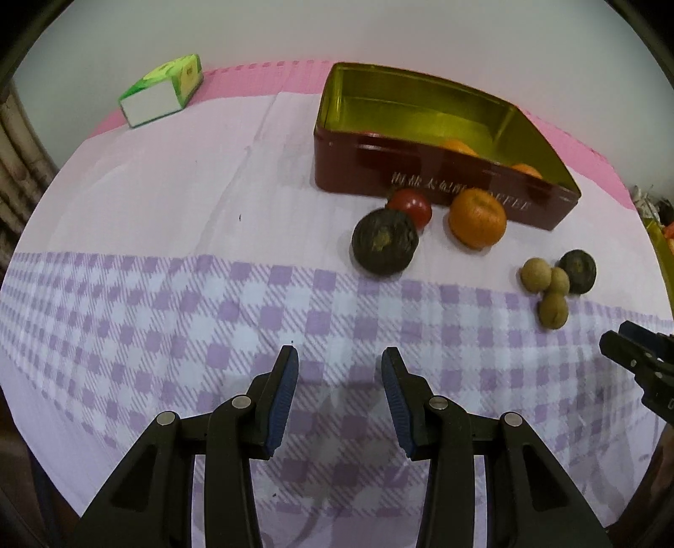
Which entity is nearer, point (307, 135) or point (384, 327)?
point (384, 327)

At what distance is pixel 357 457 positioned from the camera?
0.349 feet

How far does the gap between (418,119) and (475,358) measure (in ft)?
0.824

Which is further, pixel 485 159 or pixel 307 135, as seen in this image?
pixel 307 135

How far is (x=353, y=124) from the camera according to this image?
222 mm

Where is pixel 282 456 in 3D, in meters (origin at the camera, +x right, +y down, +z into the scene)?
(-0.027, 0.086, 0.104)

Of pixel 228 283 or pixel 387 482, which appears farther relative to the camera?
pixel 228 283

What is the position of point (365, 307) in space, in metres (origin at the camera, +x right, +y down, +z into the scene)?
(0.016, 0.014, 0.141)

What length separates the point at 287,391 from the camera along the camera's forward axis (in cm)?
9.4

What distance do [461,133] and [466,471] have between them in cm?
30.8

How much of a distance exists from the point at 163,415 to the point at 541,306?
21.6 centimetres

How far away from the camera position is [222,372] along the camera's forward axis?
12.1cm

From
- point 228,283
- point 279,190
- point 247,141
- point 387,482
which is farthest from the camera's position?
point 247,141

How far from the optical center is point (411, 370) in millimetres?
127

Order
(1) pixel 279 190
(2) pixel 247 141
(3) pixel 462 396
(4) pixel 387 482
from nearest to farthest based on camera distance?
(4) pixel 387 482 → (3) pixel 462 396 → (1) pixel 279 190 → (2) pixel 247 141

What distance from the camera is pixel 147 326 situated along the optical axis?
0.127 meters

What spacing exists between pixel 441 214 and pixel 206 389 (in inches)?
7.50

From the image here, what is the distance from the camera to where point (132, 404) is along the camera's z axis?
10.5cm

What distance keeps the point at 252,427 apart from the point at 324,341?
6.8 cm

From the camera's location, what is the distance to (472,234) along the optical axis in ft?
0.488

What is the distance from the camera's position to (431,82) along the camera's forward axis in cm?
21.8

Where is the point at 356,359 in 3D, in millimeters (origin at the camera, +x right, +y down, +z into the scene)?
(10, 40, 129)

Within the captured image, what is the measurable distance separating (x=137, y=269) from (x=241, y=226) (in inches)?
3.35
